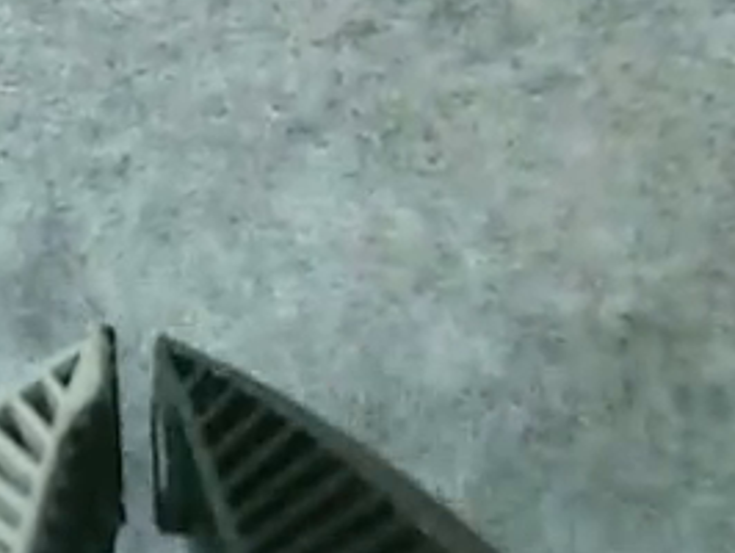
Query: Estimate the distance that separates the spot at pixel column 385, row 291 and the spot at pixel column 540, row 158. Measure in centimeters. A rough figure will do. Write numbers in words.
Result: four centimetres
Query: what depth is the spot at pixel column 169, row 233 at
Measure in centimeters. A rough figure will do. Write numbers in words.
Result: twenty-one centimetres
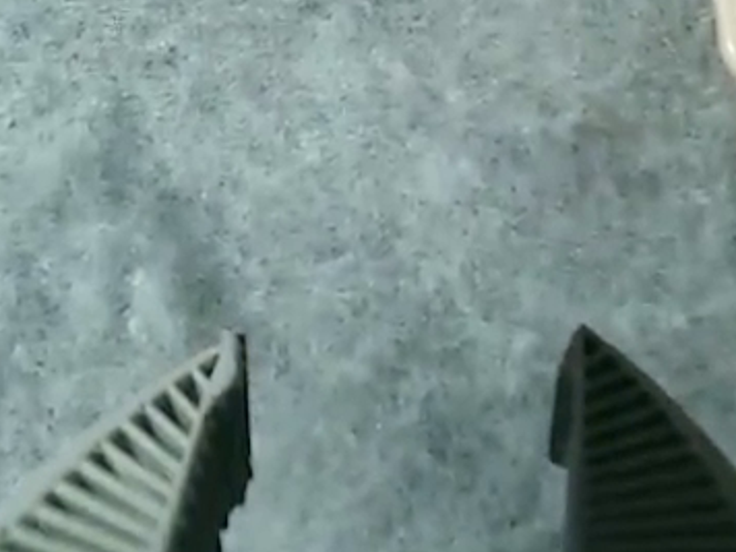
Query: Estimate the distance that separates the spot at pixel column 536, row 329 and the spot at pixel column 691, row 92. Measure in centimeters. A rough figure will do. Write numbers in words.
Result: six centimetres
Query: what depth is the spot at pixel column 89, row 261 at
Measure in centimeters. A rough figure will do. Write numbers in words.
Result: nineteen centimetres
